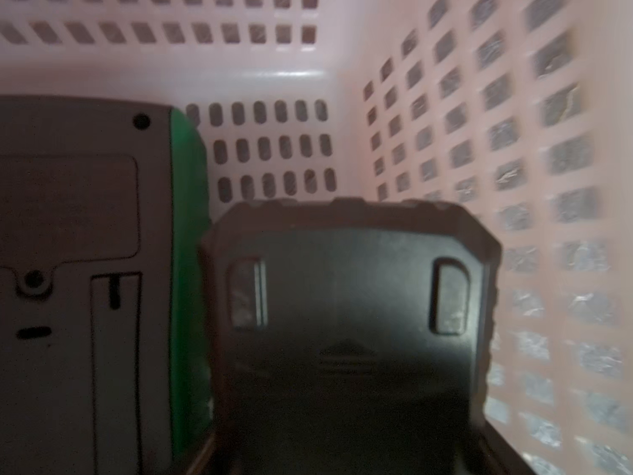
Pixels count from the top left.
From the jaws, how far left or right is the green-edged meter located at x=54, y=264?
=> 3 inches to the left or so.
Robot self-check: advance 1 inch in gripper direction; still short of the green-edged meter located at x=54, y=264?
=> no
